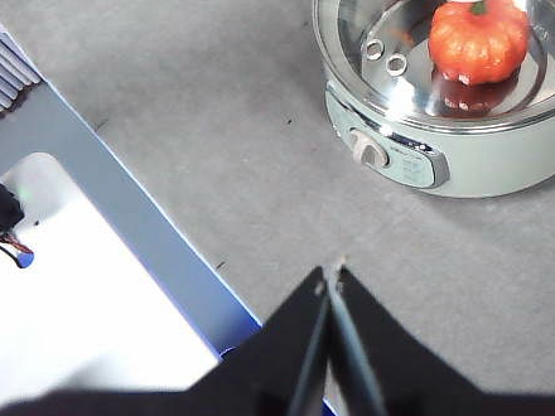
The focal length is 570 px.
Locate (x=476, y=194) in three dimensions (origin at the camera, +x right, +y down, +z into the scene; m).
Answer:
(0.163, -0.011, 0.457)

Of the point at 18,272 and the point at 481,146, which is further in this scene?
the point at 18,272

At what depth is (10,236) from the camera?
59.5 centimetres

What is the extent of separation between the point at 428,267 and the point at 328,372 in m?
0.37

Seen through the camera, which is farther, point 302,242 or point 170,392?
point 302,242

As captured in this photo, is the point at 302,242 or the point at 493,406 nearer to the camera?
the point at 493,406

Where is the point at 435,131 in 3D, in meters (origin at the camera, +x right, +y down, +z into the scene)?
(0.109, -0.053, 0.382)

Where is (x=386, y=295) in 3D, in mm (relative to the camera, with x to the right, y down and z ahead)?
(93, 75, 483)

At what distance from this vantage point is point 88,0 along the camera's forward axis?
0.71m

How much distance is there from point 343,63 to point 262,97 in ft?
0.57

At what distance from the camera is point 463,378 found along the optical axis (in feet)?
0.27

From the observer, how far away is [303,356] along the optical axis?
9.0 cm

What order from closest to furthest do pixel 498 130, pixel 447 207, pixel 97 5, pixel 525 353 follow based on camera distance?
pixel 498 130 < pixel 525 353 < pixel 447 207 < pixel 97 5

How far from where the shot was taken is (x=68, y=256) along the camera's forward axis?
57.6cm

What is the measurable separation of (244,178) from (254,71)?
0.13 metres

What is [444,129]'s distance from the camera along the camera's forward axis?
379mm

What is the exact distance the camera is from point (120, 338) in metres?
0.53

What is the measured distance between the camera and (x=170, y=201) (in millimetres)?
572

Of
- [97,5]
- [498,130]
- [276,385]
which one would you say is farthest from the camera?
[97,5]

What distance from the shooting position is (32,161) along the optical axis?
0.64 m

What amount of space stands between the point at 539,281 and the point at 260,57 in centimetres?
36.1

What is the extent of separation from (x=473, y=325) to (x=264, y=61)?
34.5 centimetres

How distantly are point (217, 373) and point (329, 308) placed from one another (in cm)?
3.2
